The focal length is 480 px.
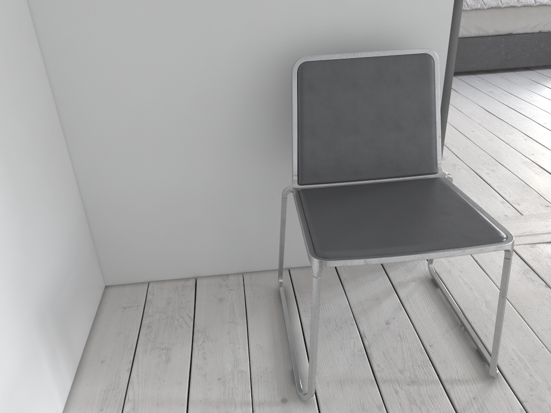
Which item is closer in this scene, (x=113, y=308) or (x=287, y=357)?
(x=287, y=357)

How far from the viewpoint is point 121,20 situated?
133 cm

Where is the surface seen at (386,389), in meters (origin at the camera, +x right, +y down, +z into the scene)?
(0.30, 0.50, 1.30)

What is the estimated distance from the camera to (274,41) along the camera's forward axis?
4.59ft

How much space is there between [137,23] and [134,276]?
0.88 m

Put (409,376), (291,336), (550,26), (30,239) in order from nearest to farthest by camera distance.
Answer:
(30,239) → (409,376) → (291,336) → (550,26)

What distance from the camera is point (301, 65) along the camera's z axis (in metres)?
1.33

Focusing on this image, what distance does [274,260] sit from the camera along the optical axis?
1.78 metres

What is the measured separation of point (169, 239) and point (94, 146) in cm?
41

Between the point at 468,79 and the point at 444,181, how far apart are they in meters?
2.96

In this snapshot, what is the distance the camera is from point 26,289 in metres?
1.13

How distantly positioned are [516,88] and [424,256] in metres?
3.19

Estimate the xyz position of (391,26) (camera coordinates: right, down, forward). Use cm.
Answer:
(34, -53, 141)

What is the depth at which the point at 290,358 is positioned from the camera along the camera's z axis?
1392mm

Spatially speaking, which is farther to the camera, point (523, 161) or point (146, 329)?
point (523, 161)

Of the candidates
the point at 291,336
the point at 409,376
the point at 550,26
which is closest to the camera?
the point at 409,376

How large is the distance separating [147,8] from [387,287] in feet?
3.85

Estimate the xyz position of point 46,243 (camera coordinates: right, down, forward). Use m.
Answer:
(-0.61, 0.10, 1.27)

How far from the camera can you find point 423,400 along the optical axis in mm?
1261

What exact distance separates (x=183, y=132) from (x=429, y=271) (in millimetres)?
989

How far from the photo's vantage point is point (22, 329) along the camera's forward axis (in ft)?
3.61

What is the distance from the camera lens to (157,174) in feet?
5.13

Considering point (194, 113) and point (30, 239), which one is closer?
point (30, 239)
